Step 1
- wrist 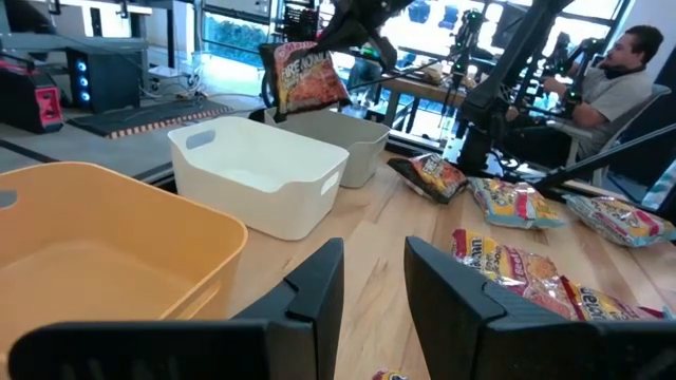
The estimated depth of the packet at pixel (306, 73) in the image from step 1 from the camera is 54.8 centimeters.
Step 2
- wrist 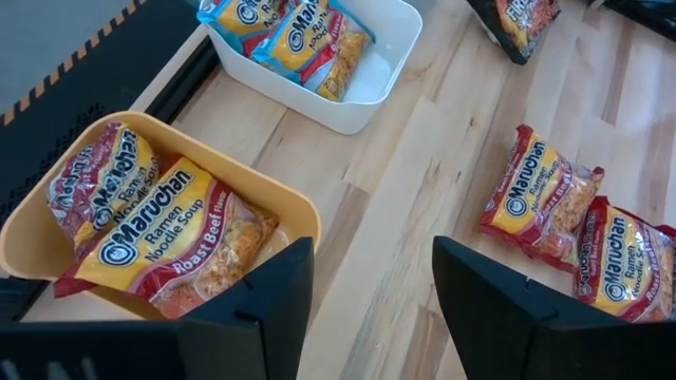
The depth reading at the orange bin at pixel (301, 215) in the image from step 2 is 30.2 centimeters.
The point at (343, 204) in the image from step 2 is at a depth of 37.0 centimeters.
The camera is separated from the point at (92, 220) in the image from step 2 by 24.3 centimeters.
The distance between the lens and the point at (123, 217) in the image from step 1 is 31.1 centimeters.
